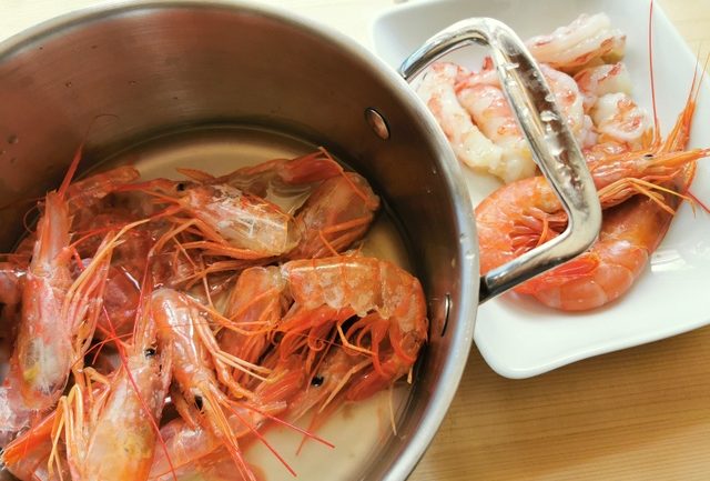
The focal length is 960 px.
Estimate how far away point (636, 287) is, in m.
0.44
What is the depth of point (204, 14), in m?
0.40
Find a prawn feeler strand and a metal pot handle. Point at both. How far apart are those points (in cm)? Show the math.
Prawn feeler strand: pixel (284, 423), depth: about 40.3 cm
Metal pot handle: pixel (539, 138), depth: about 34.6 cm
Offset in the image plane: about 14.9 cm
Depth offset = 40.3 - 34.6 = 5.7 cm
Total distance = sqrt(offset in the image plane^2 + depth offset^2) = sqrt(14.9^2 + 5.7^2) = 16.0 cm
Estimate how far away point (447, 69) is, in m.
0.49
